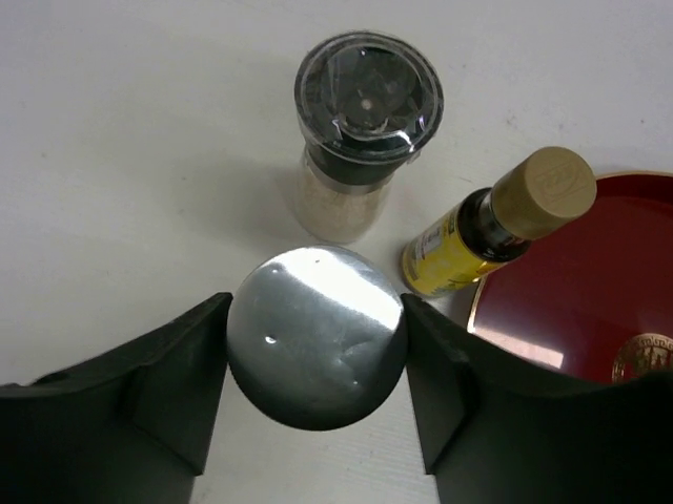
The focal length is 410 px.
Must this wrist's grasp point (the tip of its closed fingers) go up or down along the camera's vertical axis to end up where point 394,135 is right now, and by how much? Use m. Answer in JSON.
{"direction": "up", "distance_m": 0.065}

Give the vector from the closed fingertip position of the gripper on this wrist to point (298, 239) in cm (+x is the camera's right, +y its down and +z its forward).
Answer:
(-1.7, -2.9, 13.7)

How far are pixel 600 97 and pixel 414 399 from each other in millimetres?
342

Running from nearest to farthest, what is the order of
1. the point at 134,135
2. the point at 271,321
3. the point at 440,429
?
the point at 440,429
the point at 271,321
the point at 134,135

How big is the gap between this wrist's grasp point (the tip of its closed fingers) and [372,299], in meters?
0.030

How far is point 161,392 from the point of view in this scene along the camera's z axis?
0.089m

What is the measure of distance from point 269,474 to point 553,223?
0.703 ft

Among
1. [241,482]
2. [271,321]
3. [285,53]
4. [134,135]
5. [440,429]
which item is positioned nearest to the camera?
[440,429]

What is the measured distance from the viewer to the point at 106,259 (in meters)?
0.272

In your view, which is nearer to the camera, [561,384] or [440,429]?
[561,384]

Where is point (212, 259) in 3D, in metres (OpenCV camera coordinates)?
(-0.079, 0.001, 0.278)

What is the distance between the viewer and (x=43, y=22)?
0.308 metres

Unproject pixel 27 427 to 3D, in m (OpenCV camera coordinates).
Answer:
(-0.038, 0.021, 0.051)

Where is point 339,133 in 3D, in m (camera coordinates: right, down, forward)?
(0.004, -0.049, 0.160)

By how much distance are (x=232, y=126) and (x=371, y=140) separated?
0.173 metres

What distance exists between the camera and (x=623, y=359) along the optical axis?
0.932ft

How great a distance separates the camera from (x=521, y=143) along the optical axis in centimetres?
32.1

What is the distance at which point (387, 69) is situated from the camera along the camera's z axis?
6.60 inches

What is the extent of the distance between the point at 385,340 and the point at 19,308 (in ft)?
0.836

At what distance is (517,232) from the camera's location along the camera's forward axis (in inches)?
6.22

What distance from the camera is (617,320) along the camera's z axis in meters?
0.291

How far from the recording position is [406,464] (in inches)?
10.19

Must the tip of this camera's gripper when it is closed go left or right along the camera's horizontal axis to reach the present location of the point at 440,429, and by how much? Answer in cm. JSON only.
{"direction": "right", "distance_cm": 3.1}

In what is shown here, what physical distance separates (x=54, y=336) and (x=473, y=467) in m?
0.272

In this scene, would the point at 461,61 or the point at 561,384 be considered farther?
the point at 461,61

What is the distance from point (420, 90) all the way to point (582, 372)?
0.756 ft

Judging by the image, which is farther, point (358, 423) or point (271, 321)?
point (358, 423)
